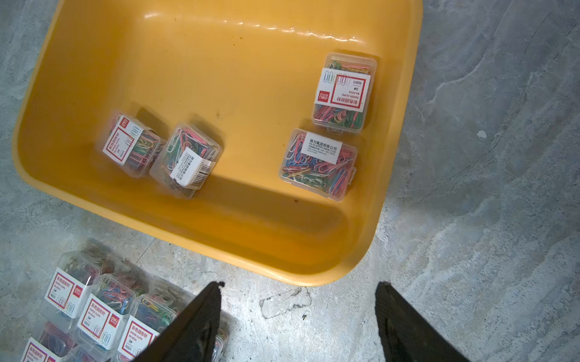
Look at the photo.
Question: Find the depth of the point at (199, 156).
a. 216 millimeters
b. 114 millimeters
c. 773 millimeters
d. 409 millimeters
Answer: a

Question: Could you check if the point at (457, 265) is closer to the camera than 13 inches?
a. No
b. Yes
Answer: b

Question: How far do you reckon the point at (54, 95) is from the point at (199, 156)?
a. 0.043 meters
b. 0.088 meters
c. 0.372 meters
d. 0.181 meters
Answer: d

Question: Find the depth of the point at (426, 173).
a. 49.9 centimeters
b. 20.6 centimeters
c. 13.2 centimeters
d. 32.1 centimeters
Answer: b

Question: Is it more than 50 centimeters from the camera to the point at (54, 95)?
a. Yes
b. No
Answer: b

